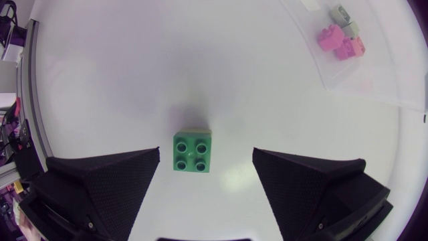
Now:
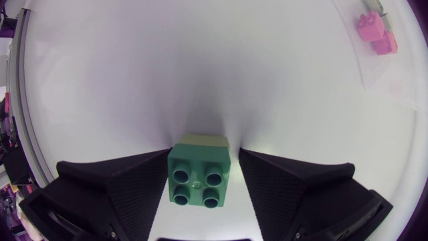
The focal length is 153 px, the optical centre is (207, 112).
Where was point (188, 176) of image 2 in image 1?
[186, 147]
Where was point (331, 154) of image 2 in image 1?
[298, 144]
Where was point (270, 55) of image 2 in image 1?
[240, 72]
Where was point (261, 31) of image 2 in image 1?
[234, 56]
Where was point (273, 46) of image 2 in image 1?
[242, 66]
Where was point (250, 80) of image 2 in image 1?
[226, 91]
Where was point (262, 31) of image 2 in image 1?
[234, 56]
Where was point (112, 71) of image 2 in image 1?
[129, 85]
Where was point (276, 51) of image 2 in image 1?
[244, 69]
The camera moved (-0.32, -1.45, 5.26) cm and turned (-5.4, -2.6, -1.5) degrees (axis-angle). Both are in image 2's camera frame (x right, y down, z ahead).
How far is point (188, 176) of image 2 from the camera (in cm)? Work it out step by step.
Same point in image 1: (186, 147)
Lens distortion: small
With the camera's turn undone = (186, 147) rotated by (5.4, 2.6, 1.5) degrees = (193, 132)
Parallax in y = 132 − 176 = -44 px
Pixels from centre = 132 − 112 = 20 px
Depth = (focal length × move down − pixels from centre × move ahead) ÷ parallax = (153 × (-1.45) − 20 × 5.26) ÷ (-44) = (-221.85 − 105.2) ÷ (-44) = -327.05 ÷ (-44) = 7.4 cm
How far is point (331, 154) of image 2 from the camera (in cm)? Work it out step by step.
Same point in image 1: (298, 144)
Lens distortion: too large to triangulate
Estimated depth ≈ 11.4 cm
